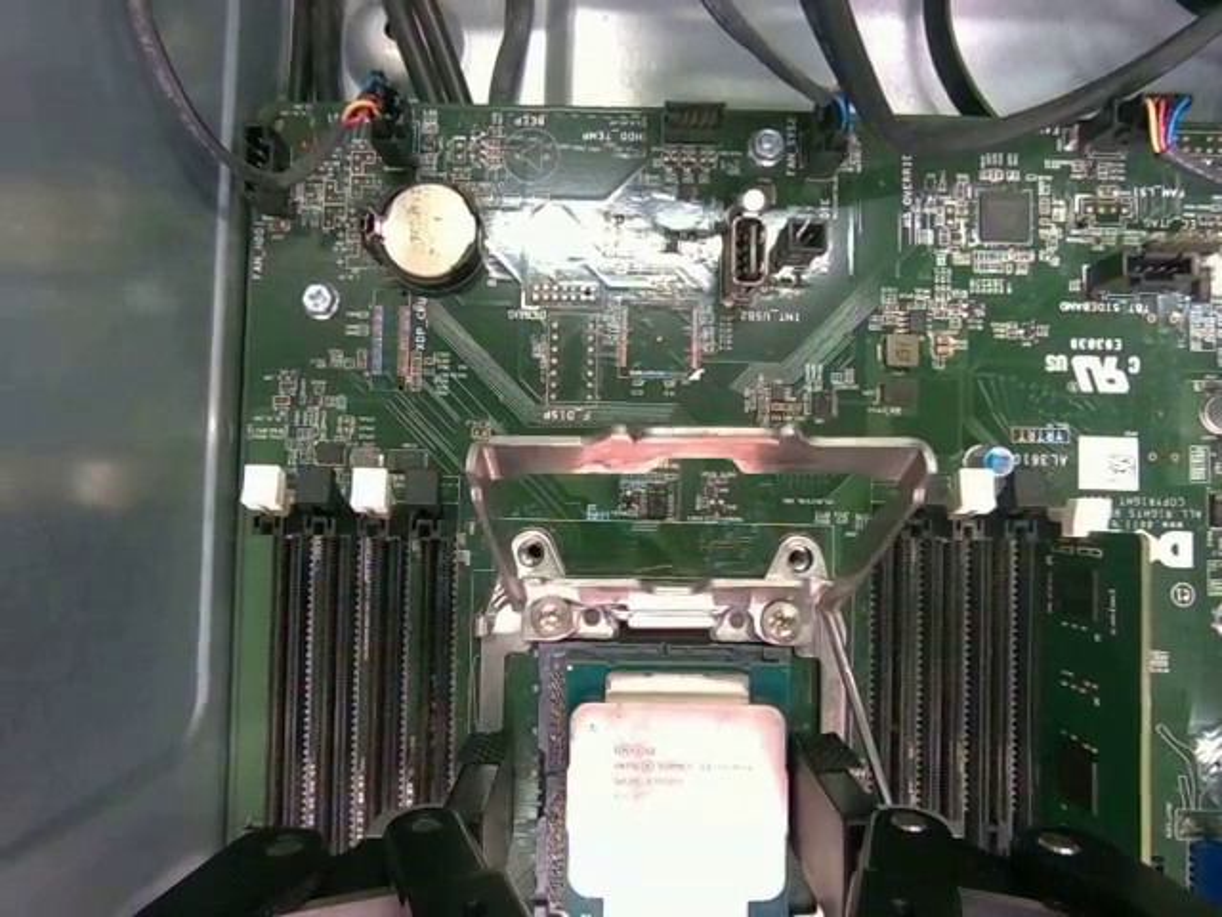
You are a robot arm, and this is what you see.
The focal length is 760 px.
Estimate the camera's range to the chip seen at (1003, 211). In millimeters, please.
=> 163
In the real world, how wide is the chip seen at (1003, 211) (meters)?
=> 0.01
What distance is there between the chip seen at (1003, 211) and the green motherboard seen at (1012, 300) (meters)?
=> 0.02
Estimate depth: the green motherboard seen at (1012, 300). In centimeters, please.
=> 16
